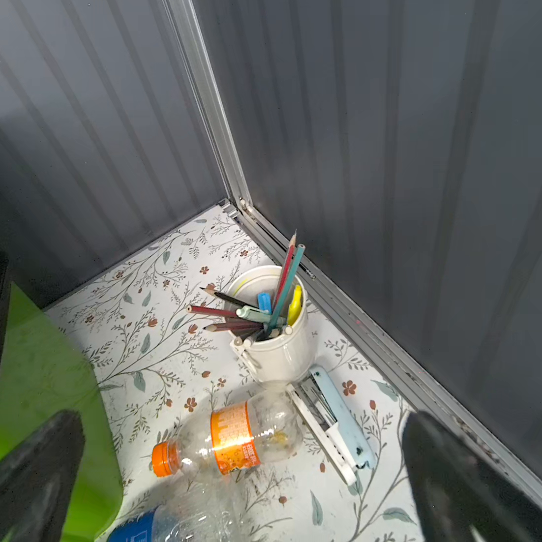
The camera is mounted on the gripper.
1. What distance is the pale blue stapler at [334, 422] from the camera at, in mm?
Roughly 343 millimetres
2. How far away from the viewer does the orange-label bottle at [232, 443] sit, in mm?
Roughly 327 millimetres
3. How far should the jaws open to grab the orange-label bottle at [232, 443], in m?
Roughly 0.042 metres
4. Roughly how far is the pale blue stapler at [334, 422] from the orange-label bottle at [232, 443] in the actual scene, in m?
Roughly 0.108 metres
